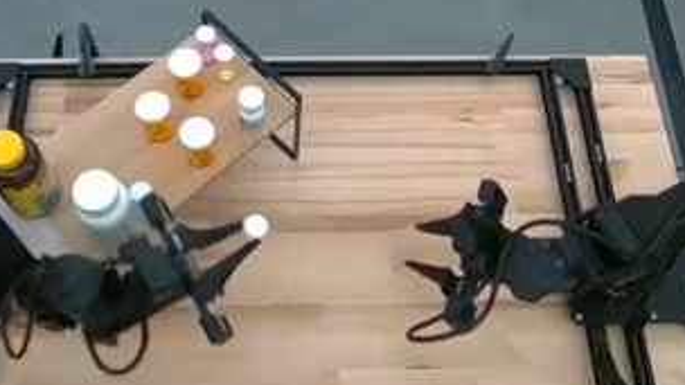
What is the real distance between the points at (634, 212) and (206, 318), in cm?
46.1
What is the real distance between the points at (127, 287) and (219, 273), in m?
0.101
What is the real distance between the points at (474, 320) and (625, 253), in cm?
18.3
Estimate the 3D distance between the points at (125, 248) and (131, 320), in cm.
9.4
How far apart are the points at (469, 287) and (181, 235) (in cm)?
33.9
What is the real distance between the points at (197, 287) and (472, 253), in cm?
29.9
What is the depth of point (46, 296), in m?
0.719
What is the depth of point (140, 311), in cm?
78.1
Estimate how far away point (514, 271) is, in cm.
72.8
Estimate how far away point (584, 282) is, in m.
0.778
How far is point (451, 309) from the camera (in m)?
0.808
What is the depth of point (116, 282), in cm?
79.2
